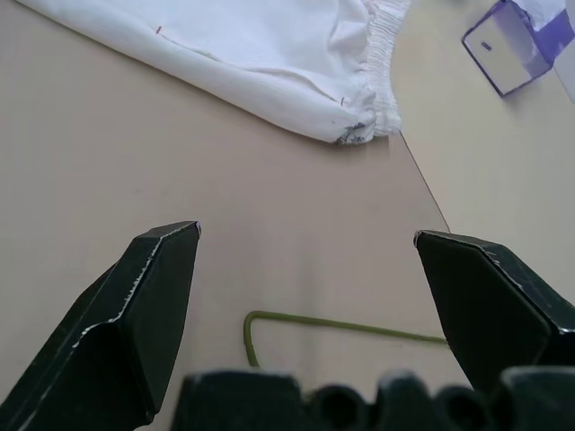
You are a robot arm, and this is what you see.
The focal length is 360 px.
Operator: what is distance of the spot at [269, 106] to the camera
Robot: 246mm.
Operator: Measure the straight-line distance from the spot at [316, 329] to the spot at [269, 106].
Robot: 149mm.
Operator: The spot at [489, 366] is it farther from camera than the spot at [269, 306]?
Robot: No.
